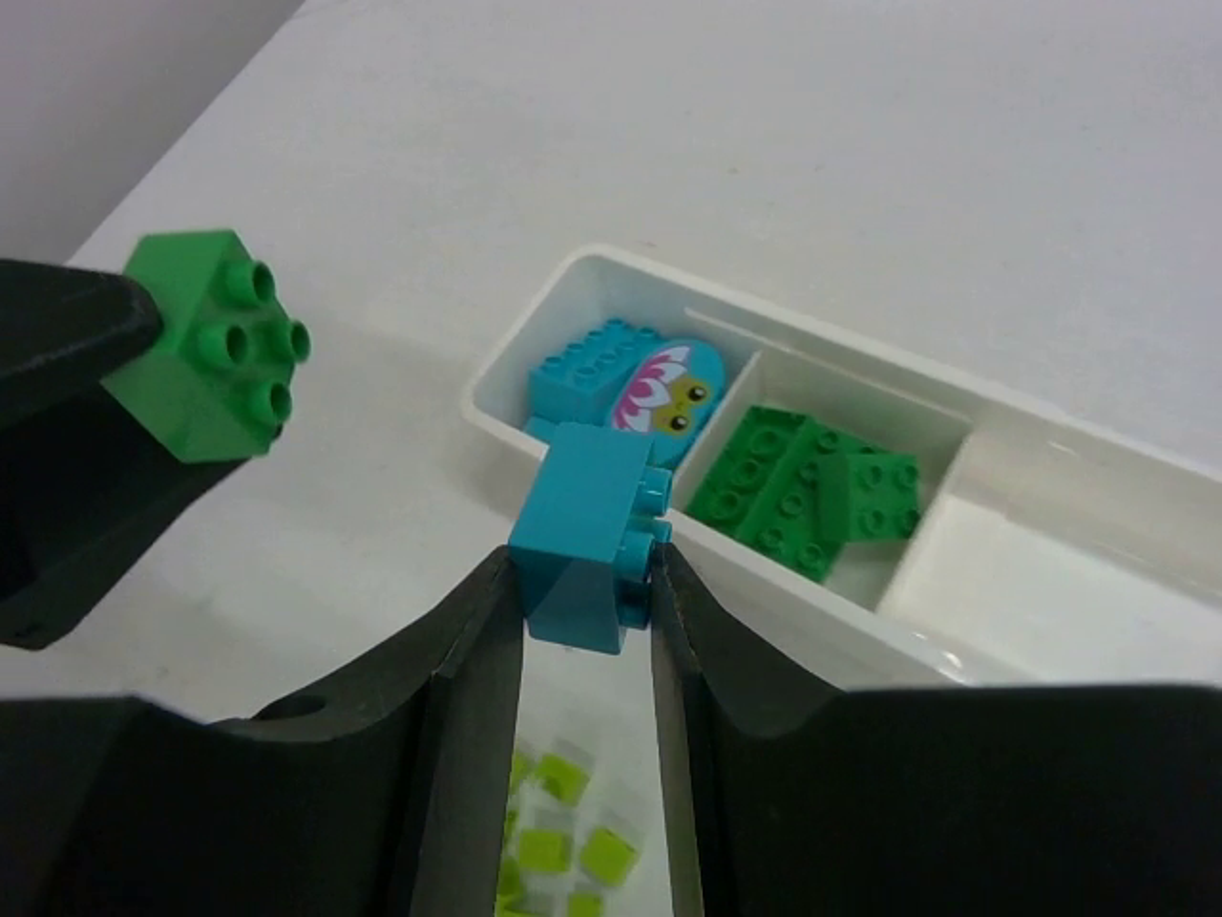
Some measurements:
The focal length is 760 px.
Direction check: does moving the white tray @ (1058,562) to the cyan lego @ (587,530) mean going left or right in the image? left
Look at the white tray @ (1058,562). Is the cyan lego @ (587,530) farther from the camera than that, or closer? closer
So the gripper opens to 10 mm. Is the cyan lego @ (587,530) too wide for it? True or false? true
